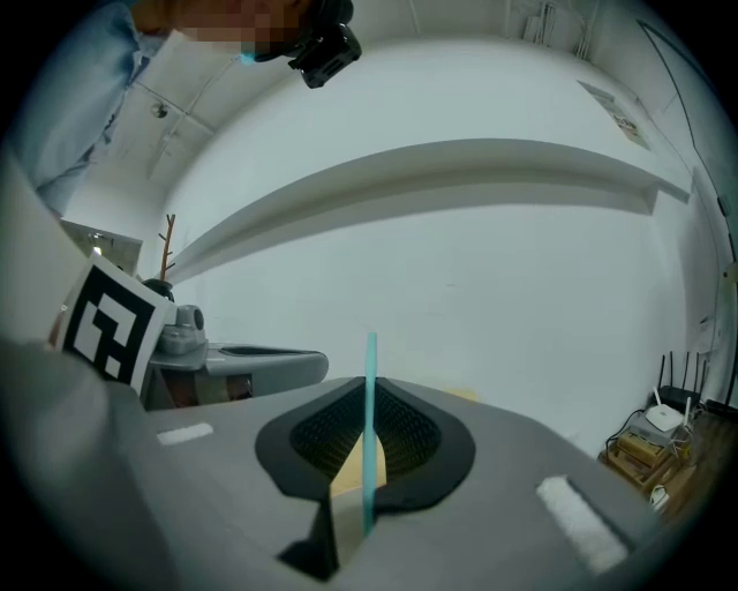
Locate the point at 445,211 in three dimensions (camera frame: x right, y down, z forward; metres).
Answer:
(0.250, -0.271, 0.527)

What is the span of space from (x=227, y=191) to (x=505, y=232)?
1299 mm

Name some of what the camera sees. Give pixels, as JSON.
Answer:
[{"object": "straw", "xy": [369, 432]}]

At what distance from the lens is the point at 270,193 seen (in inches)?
22.57

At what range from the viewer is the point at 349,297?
60.3 cm

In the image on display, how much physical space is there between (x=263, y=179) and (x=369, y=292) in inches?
26.63

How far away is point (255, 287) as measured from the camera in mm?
756

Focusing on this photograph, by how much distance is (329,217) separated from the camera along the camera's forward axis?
656 millimetres

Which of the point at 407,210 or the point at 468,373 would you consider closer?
the point at 468,373

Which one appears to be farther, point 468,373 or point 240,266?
point 240,266

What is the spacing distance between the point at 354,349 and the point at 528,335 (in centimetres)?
57.1

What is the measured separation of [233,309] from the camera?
2.644ft

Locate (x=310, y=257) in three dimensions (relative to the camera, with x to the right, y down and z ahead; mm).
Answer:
(-240, -138, 666)

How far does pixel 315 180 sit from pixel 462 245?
0.551m

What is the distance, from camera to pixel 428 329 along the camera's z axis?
20.39 inches

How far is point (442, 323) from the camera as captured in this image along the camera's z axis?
19.94 inches

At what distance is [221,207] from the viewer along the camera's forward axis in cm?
70.7
